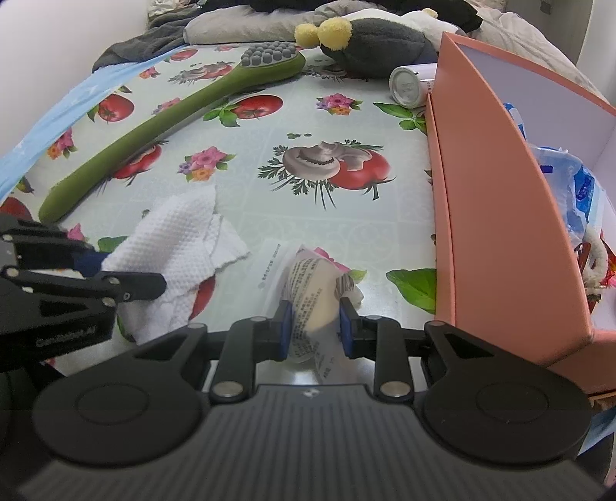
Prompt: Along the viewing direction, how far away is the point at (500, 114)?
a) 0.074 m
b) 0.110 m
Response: b) 0.110 m

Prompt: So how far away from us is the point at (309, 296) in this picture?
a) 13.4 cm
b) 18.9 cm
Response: a) 13.4 cm

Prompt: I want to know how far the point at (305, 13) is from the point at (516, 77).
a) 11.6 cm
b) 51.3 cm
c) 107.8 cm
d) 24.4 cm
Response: b) 51.3 cm

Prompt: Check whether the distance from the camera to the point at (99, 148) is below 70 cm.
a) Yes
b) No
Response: a) Yes

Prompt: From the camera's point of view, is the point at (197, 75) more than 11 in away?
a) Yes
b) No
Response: a) Yes

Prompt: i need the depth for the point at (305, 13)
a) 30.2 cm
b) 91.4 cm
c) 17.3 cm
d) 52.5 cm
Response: d) 52.5 cm

